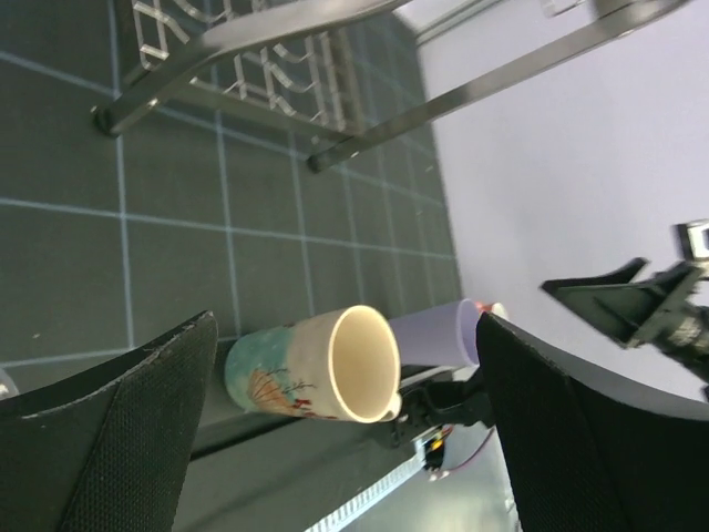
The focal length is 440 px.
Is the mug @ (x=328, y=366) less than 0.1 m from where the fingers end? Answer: nope
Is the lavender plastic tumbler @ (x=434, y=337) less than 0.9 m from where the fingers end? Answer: yep
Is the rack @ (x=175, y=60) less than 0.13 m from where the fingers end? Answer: nope
